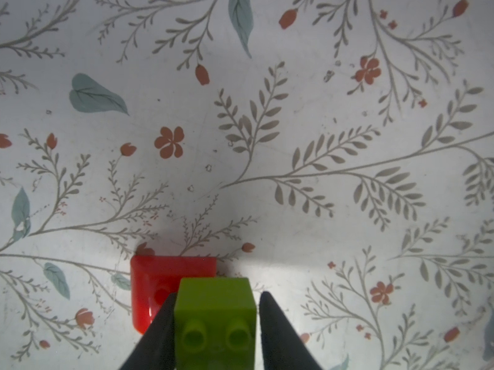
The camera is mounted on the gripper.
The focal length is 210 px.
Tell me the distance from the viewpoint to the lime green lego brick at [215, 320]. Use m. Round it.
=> 0.07
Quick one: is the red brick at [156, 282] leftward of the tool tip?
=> yes
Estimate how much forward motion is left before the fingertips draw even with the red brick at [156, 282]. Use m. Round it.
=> 0.01
